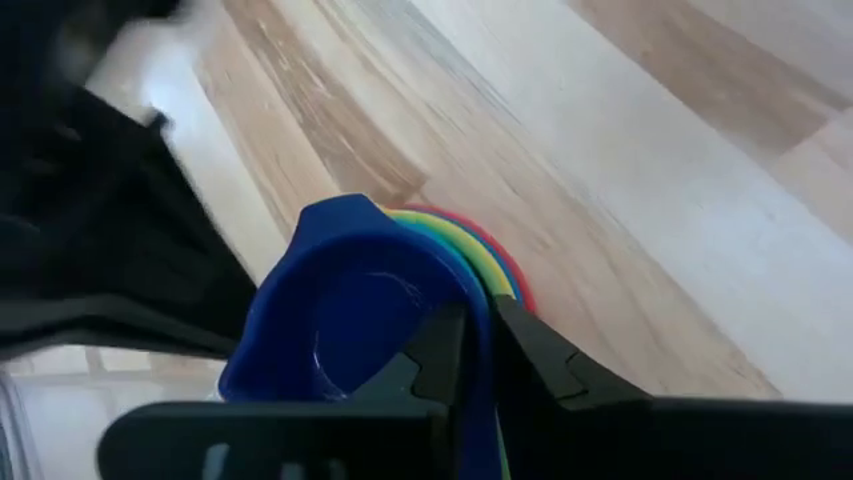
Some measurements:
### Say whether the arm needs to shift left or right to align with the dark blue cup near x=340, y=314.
Relative to my fingers, the dark blue cup near x=340, y=314 is on my left.

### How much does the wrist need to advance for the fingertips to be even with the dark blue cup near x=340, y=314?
Only counting the approach direction, the dark blue cup near x=340, y=314 is forward of the fingertip plane by 0.2 in.

